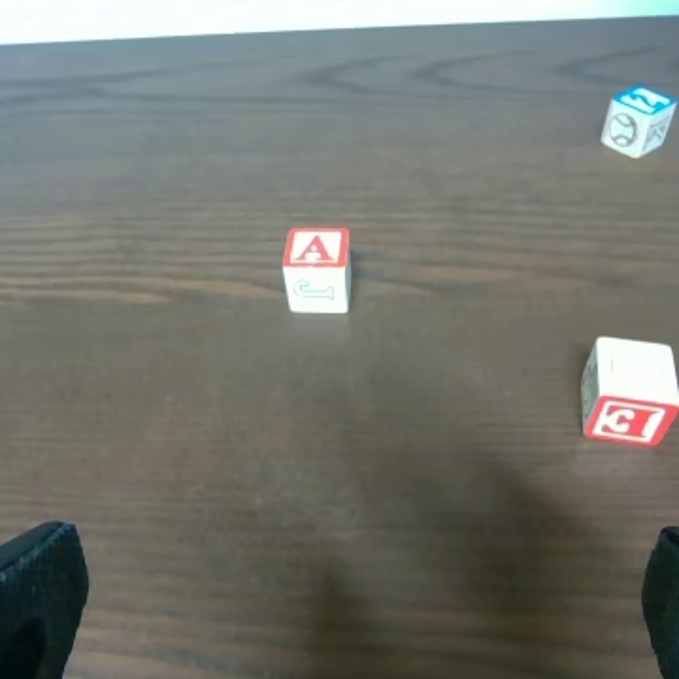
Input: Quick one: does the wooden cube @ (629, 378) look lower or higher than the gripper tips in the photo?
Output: higher
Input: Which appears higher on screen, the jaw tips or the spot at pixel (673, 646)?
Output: the jaw tips
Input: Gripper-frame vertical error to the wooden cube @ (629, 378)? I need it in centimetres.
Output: down by 4.6
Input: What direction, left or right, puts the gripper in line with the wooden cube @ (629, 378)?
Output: right
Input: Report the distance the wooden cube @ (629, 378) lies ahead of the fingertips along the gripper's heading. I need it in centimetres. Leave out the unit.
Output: 13.7
